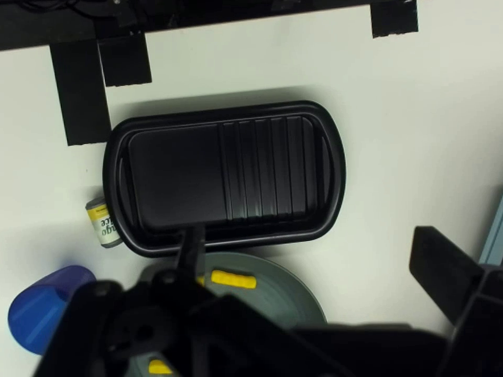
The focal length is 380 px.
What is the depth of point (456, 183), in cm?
45.7
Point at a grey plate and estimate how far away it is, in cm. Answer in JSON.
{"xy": [280, 299], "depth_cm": 47.1}
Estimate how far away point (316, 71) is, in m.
0.428
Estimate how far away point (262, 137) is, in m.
0.433
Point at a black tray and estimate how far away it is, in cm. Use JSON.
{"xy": [231, 169], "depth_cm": 44.0}
